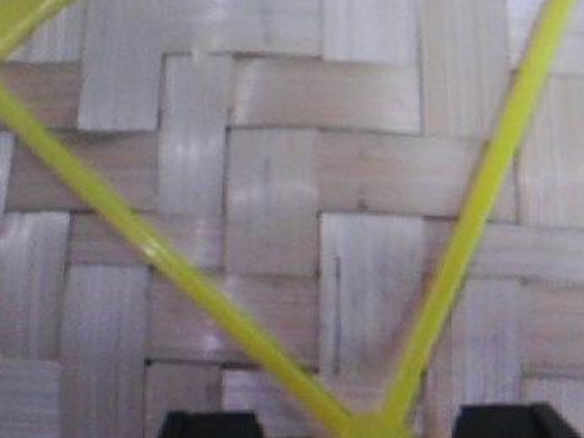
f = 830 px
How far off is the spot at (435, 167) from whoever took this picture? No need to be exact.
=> 14 centimeters
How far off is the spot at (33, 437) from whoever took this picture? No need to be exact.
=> 15 centimeters
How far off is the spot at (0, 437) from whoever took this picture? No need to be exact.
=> 15 centimeters
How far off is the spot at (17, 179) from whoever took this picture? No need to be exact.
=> 15 centimeters
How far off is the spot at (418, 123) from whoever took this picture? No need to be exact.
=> 14 centimeters
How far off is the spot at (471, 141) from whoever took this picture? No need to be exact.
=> 14 centimeters
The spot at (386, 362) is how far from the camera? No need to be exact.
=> 14 centimeters
